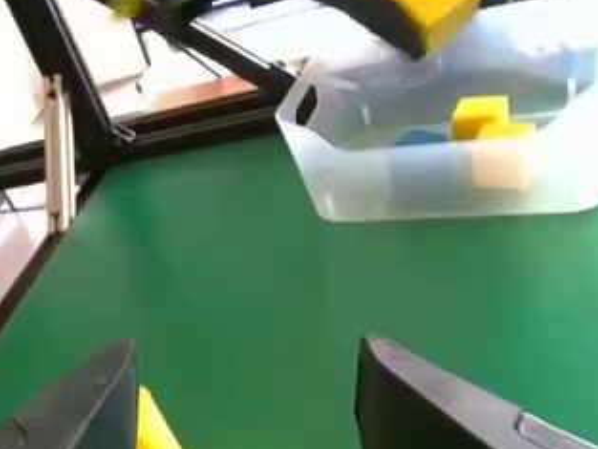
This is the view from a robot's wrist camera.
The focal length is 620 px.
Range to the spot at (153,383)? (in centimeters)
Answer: About 34.7 cm.
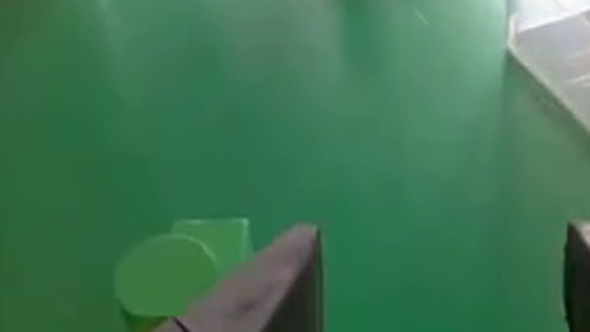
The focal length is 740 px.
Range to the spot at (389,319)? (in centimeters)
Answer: About 28.3 cm.
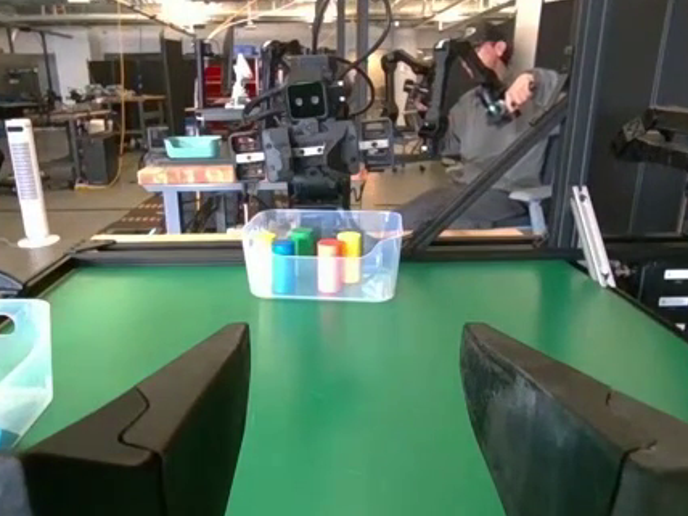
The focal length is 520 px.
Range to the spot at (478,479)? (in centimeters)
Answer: About 34.3 cm.
